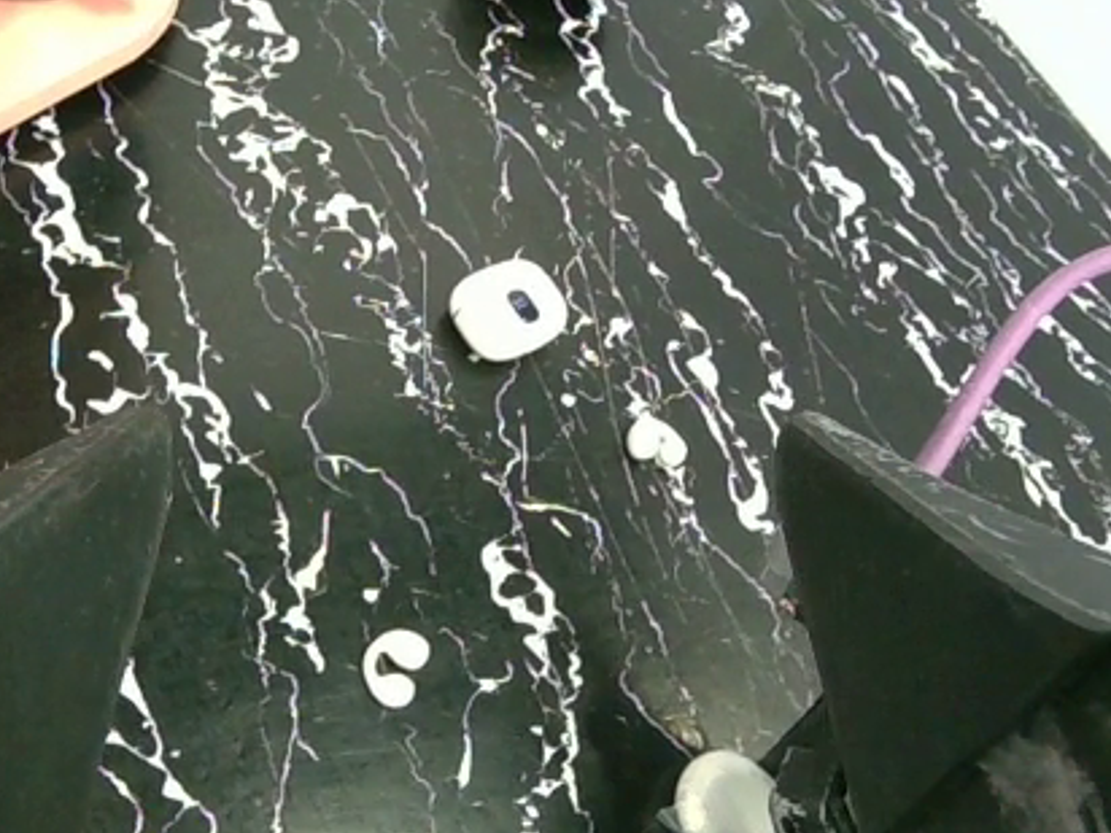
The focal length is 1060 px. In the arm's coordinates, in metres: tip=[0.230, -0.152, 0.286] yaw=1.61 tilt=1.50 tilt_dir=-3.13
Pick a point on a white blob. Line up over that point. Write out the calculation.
White blob: at (405, 651)
Going straight down, the gripper lands at: (247, 796)
Offset right in the image: about 0.054 m
Offset up in the image: about 0.056 m
Image right, in the arm's axes = (cos(yaw), sin(yaw)) = (cos(1.61), sin(1.61)) = (-0.039, 0.999)
Image up, in the arm's axes = (-sin(yaw), cos(yaw)) = (-0.999, -0.039)
Move = offset right * image right + offset up * image up = 0.054 * (-0.039, 0.999) + 0.056 * (-0.999, -0.039) = (-0.058, 0.052) m
Goal = tip + move = (0.230, -0.152) + (-0.058, 0.052) = (0.172, -0.100) m
Length of the move = sqrt((-0.058)^2 + 0.052^2) = 0.078 m
Lined up before moving (within 0.02 m)? 0.078 >= 0.02, so no
